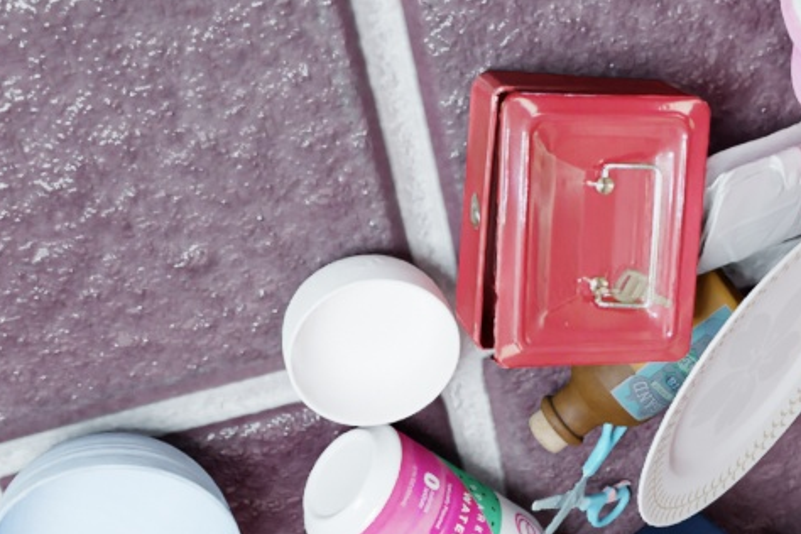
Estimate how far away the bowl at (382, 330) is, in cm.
93.2
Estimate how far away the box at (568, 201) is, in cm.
88.1
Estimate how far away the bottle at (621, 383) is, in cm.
99.3
